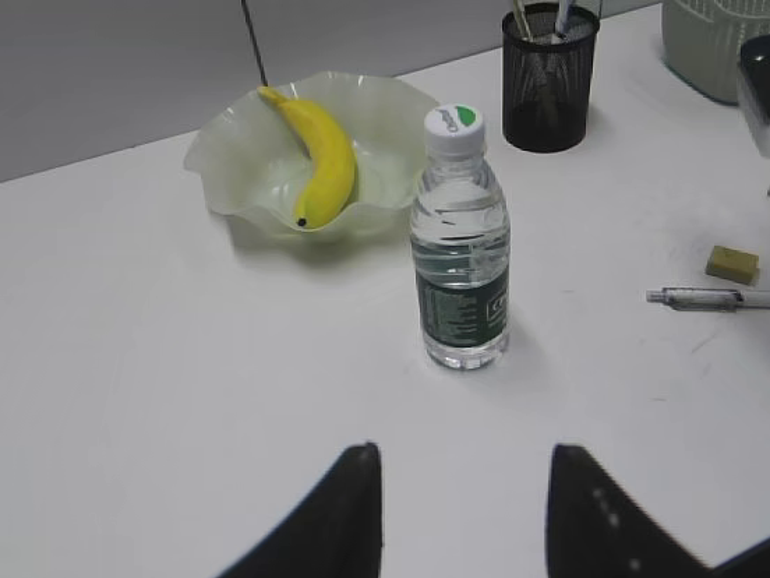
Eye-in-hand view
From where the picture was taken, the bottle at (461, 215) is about 36.8 centimeters away.
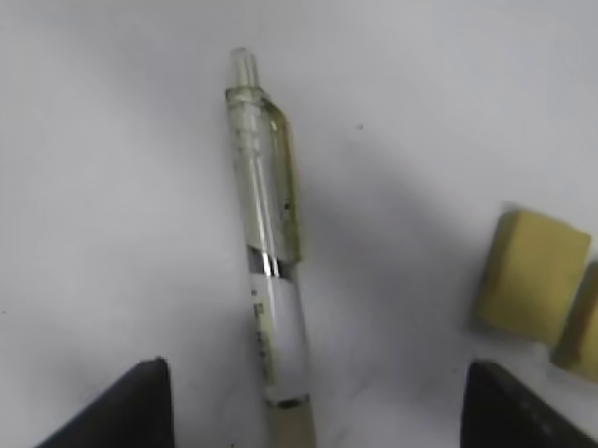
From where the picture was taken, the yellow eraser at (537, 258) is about 16.8 centimeters away.
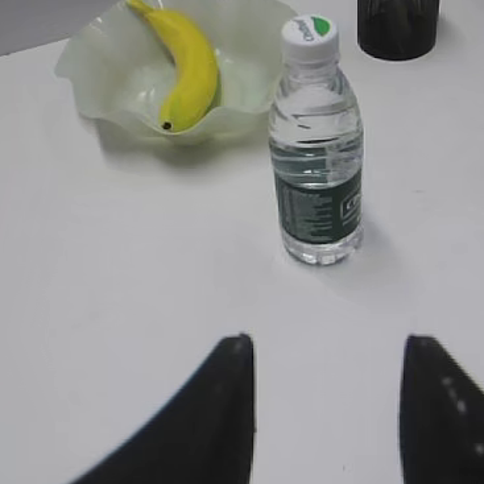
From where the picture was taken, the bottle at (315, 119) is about 36.8 centimeters away.
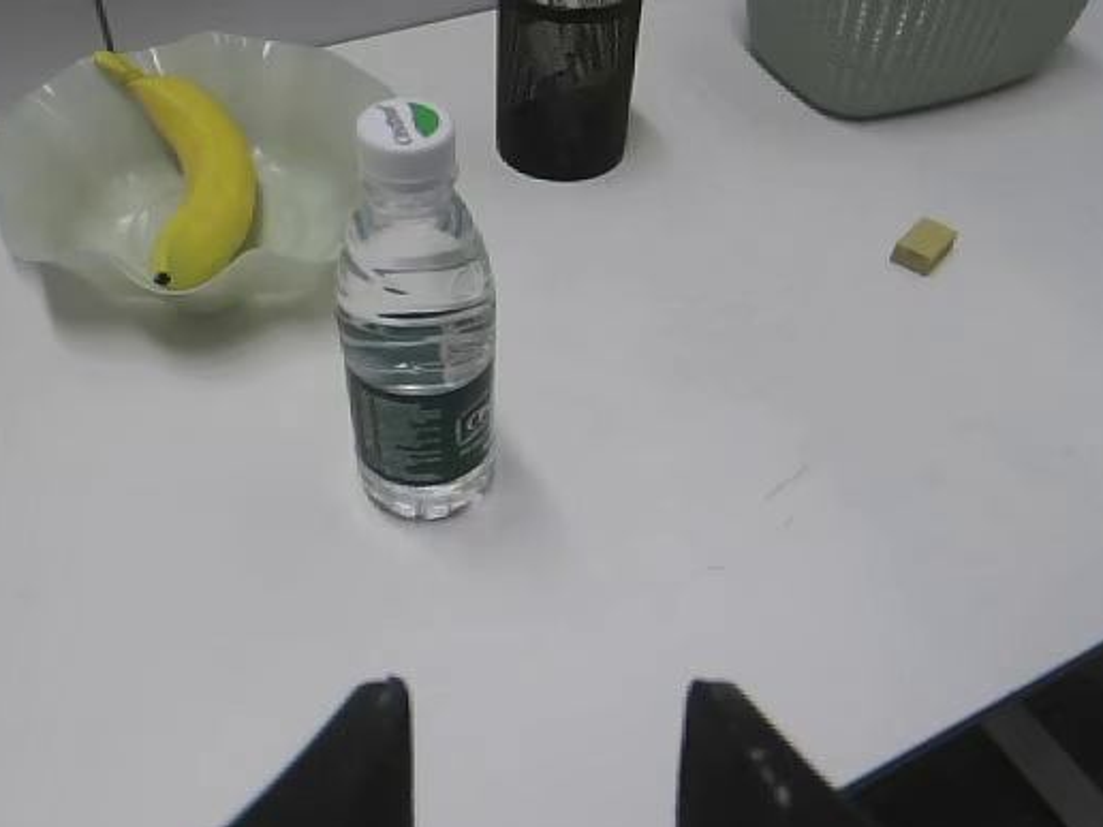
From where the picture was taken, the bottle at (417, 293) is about 35.7 centimeters away.
